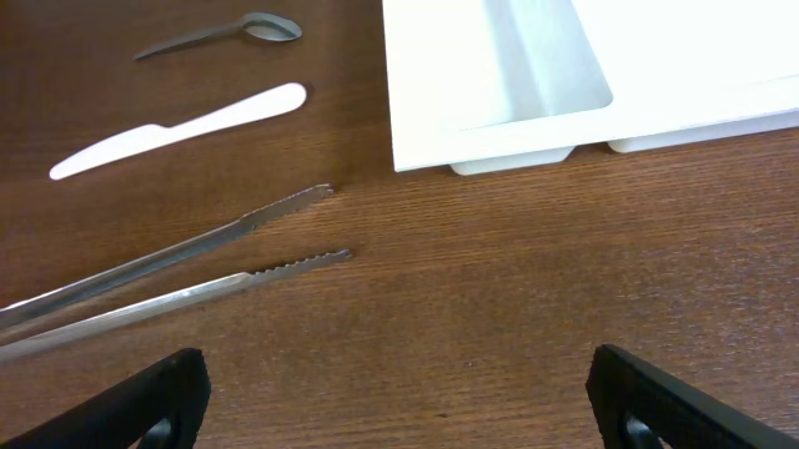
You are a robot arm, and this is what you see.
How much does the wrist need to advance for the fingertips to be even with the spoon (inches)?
about 9.9 inches
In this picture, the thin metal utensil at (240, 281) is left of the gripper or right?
left
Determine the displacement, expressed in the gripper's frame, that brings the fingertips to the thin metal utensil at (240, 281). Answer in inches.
left by 3.2 inches; down by 1.7 inches; forward by 3.9 inches
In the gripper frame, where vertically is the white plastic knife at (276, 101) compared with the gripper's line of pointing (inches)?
up by 1.2 inches
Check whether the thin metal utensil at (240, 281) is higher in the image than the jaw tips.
yes
